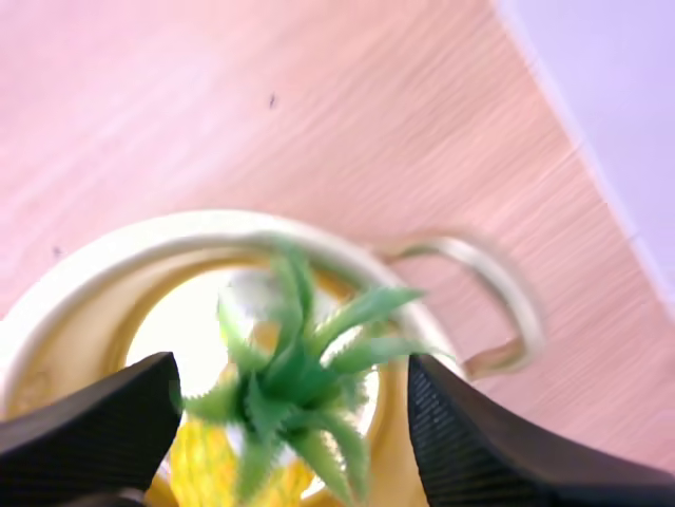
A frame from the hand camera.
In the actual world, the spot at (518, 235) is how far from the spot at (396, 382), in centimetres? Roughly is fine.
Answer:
8 centimetres
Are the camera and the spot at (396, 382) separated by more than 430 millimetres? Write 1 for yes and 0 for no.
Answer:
0
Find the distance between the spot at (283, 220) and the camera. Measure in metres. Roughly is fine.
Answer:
0.16 metres
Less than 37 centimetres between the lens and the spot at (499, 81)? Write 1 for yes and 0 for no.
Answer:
1
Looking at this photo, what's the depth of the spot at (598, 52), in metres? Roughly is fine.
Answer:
0.15 metres
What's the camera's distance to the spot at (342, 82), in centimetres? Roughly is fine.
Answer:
15 centimetres
